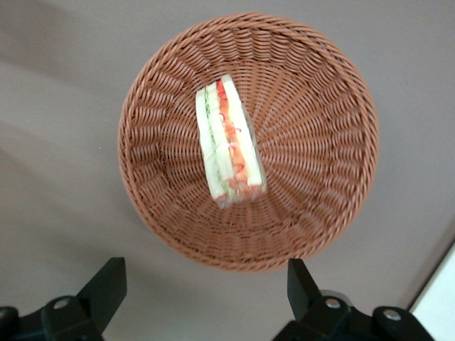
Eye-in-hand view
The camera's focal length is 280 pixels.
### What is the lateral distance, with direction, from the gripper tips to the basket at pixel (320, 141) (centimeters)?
Right by 12.6 cm.

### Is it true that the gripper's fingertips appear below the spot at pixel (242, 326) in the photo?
No.

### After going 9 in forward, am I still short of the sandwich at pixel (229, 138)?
No.

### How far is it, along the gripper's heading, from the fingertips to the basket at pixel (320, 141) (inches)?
7.5 in.

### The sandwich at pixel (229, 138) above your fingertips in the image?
Yes.

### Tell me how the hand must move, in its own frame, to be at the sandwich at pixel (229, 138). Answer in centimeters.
Right by 1.3 cm, then up by 6.9 cm, then forward by 10.6 cm.

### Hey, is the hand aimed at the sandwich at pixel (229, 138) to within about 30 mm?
No.

